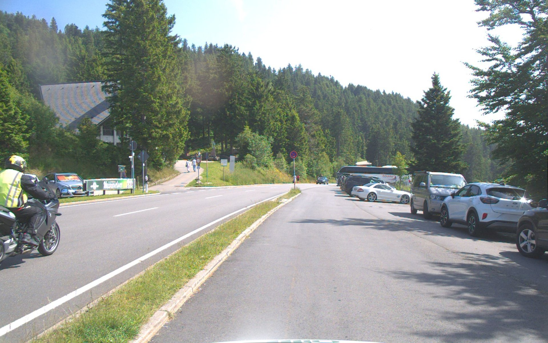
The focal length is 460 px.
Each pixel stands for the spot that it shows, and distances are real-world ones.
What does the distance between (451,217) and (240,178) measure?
48426 mm

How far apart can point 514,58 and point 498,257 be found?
11.7 m

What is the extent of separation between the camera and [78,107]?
74.0 meters

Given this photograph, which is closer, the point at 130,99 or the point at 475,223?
the point at 475,223

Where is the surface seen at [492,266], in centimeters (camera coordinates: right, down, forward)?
(367, 160, 788)

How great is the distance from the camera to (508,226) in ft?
41.4

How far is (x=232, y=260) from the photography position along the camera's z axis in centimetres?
799

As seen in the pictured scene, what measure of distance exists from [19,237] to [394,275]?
17.9 feet

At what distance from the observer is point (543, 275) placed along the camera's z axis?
24.2 feet

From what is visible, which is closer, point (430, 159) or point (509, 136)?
point (509, 136)

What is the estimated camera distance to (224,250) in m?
8.48

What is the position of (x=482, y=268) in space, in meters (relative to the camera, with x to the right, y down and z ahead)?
(3.45, 1.60, 7.77)

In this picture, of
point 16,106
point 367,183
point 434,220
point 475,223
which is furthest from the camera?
point 16,106

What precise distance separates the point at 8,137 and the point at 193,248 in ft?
127

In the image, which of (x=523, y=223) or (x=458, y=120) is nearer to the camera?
(x=523, y=223)

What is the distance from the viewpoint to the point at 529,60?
1756cm

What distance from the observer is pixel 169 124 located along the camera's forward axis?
47.6m

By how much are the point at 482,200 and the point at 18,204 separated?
37.8 ft

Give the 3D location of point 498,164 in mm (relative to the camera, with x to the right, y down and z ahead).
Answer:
(9117, -161, 19124)

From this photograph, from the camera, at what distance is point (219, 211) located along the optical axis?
17860 mm

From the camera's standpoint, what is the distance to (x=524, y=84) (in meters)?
18.3

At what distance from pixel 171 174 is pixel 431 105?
1203 inches

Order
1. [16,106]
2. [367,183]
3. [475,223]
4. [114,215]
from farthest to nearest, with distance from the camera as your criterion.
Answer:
[16,106] > [367,183] > [114,215] > [475,223]
